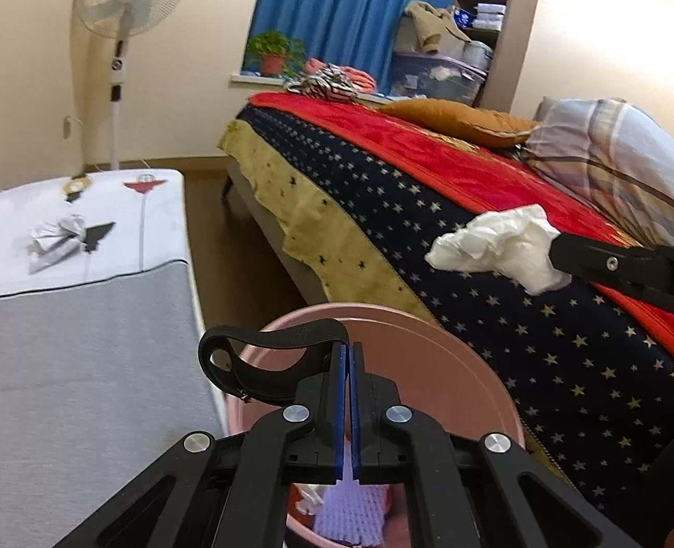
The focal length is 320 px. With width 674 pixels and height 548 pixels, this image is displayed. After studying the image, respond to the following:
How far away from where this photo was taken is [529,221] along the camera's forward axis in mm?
142

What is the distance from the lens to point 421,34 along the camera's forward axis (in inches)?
68.81

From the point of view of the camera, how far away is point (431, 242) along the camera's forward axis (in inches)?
13.21

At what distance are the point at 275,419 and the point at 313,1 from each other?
99.13 inches

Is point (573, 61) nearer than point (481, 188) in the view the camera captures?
No

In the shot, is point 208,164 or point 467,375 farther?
point 208,164

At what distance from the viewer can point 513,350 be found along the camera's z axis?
0.261 m

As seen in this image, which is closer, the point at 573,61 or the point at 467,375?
the point at 467,375

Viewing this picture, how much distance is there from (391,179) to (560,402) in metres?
0.316

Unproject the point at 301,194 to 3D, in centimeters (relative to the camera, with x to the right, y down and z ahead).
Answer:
(-6.5, -14.5, 56.3)

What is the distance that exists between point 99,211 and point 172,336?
28.1 centimetres

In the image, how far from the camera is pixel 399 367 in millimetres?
345

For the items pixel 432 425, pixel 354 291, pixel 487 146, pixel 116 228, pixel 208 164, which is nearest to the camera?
pixel 432 425

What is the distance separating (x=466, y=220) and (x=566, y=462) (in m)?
0.260

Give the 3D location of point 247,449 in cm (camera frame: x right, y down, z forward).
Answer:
(-2.1, 4.1, 6.4)

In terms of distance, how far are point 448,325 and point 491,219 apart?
0.184 meters

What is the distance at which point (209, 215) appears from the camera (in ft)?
3.872

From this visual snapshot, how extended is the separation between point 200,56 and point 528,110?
8.435 ft

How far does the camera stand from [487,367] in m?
0.284

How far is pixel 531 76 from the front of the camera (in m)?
2.017

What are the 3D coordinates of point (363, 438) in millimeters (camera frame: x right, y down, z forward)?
(6, 42, 73)

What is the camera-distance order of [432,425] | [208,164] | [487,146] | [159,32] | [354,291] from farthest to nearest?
[208,164] > [159,32] > [487,146] > [354,291] > [432,425]

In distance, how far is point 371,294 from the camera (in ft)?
1.393
